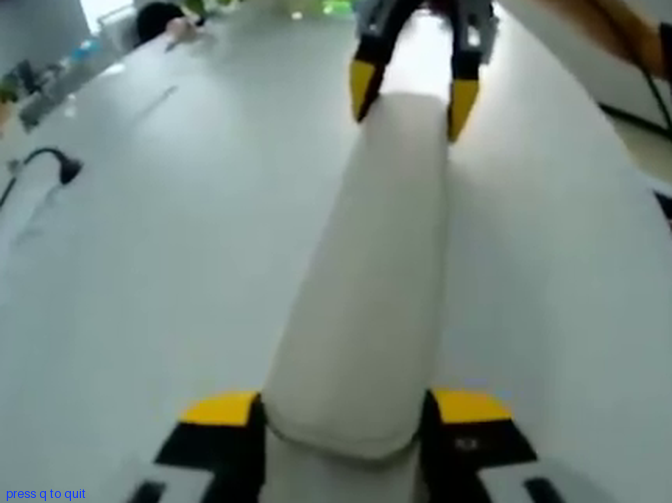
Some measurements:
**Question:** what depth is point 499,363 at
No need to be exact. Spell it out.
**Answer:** Twelve centimetres.

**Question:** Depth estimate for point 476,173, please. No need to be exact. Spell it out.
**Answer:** Twenty centimetres.

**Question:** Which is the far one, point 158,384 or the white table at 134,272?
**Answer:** The white table at 134,272.

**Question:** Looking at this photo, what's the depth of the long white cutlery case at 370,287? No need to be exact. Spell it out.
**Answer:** Twelve centimetres.

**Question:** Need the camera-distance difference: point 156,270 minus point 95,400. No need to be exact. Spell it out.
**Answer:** Five centimetres.

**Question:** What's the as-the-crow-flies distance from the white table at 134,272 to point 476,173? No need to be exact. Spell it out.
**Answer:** Twenty-four centimetres.

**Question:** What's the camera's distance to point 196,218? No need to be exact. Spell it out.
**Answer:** Twenty centimetres.

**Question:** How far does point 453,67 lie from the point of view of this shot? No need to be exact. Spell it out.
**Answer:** Nineteen centimetres.

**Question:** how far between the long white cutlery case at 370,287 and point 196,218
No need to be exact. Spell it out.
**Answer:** Fourteen centimetres.

